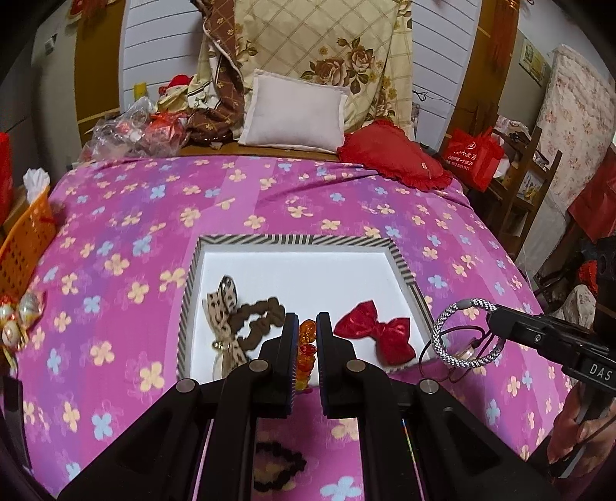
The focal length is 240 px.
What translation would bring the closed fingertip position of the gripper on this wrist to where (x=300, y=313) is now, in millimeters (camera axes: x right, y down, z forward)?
(-11, 39, 182)

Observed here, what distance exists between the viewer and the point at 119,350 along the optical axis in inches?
8.65

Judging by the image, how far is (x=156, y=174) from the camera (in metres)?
0.515

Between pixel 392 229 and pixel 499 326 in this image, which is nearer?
pixel 499 326

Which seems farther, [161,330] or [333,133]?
[333,133]

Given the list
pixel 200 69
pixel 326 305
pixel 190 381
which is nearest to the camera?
pixel 190 381

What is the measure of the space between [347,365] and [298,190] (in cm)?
48.4

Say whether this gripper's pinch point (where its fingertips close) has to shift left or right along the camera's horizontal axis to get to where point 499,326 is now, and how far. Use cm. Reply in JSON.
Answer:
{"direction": "right", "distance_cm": 12.7}

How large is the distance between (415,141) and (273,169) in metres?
0.921

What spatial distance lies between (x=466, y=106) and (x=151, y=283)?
156.0 cm

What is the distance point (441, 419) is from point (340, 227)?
0.430m

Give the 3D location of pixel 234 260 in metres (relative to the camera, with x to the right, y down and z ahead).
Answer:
(-0.115, 0.002, 0.356)

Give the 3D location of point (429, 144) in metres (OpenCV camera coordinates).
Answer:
(0.688, -0.652, 1.111)

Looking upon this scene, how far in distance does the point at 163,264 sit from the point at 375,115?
3.274ft

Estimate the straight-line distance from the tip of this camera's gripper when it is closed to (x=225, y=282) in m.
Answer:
0.156

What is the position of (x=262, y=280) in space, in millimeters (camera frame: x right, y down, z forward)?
(-67, 31, 340)

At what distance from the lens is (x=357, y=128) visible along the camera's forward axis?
0.906 meters

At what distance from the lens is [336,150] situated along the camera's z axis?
2.708 feet

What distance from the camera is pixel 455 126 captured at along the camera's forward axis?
101.4cm

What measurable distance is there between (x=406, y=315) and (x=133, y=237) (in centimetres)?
49.6

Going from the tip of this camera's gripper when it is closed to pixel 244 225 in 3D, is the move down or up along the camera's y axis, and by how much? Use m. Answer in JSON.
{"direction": "up", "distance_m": 0.097}

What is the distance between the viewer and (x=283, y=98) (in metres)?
0.774

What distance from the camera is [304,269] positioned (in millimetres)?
368

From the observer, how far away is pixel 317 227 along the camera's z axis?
45.3 centimetres

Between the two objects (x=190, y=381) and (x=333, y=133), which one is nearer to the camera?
(x=190, y=381)

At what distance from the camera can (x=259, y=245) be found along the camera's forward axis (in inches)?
14.45

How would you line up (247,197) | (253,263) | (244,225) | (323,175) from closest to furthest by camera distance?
(253,263)
(244,225)
(247,197)
(323,175)
